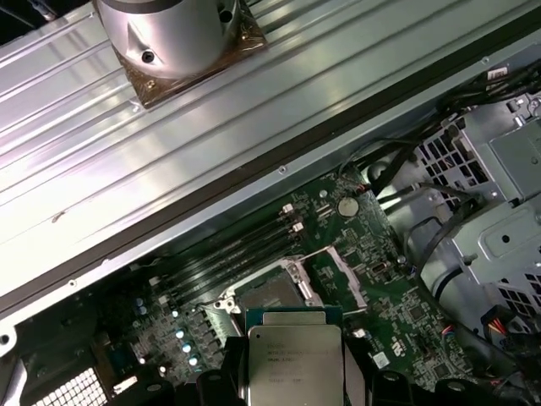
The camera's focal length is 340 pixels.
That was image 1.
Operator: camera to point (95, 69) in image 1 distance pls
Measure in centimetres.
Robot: 39.2 cm
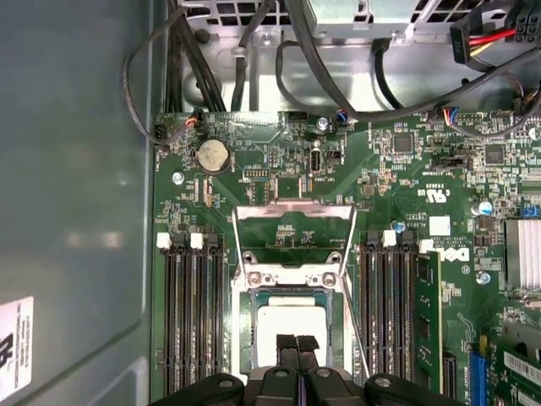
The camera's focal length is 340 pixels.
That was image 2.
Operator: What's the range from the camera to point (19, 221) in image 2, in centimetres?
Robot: 11.1 cm
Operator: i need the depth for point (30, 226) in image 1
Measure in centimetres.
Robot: 37.5 cm
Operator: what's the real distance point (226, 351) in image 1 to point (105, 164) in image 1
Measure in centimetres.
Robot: 32.0 cm
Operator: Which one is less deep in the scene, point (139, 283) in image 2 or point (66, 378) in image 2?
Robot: point (66, 378) in image 2
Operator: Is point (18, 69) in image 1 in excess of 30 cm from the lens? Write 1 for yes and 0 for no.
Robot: 1
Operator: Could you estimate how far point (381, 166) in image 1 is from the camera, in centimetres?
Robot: 36.0 cm
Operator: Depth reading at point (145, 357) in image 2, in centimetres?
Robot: 21.0 cm
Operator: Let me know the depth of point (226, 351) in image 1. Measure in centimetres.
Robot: 13.0 cm
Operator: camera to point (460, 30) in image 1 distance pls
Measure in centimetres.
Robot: 37.5 cm
